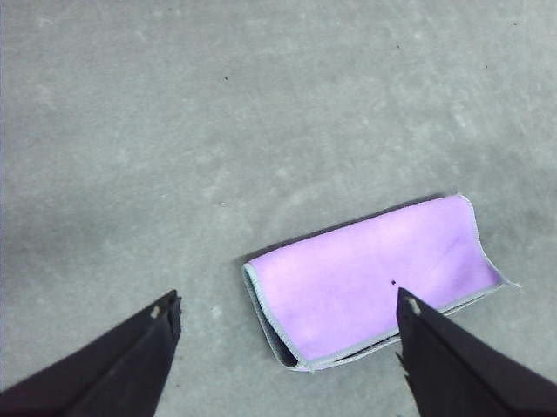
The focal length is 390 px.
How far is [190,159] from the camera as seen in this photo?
0.37 meters

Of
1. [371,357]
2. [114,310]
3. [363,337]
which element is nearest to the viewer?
[114,310]

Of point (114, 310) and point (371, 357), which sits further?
point (371, 357)

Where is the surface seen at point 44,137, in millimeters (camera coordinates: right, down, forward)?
(-195, -59, 336)

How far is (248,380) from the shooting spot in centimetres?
32.8

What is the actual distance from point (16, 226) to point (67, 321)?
0.275 ft

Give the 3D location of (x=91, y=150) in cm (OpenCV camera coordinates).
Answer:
(-16.0, -5.0, 34.5)

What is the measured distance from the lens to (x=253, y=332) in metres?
0.34

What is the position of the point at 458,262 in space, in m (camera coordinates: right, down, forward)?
(0.186, 0.056, 0.406)

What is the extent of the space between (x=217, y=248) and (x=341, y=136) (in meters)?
0.18

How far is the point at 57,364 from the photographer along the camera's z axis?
0.08 metres

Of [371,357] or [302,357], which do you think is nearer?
[302,357]

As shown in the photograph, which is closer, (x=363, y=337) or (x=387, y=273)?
(x=363, y=337)

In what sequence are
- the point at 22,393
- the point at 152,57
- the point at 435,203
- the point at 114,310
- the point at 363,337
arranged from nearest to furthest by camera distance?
1. the point at 22,393
2. the point at 114,310
3. the point at 363,337
4. the point at 152,57
5. the point at 435,203

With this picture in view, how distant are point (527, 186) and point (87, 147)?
0.50 meters

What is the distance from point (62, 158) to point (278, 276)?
206mm

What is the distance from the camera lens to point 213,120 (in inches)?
15.26

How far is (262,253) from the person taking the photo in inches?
14.23

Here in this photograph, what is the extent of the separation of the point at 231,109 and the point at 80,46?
14.5 centimetres

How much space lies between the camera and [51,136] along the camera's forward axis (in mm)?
339

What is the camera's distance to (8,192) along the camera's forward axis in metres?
0.32

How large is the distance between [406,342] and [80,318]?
272 millimetres

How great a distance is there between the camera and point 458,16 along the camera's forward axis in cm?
54.5
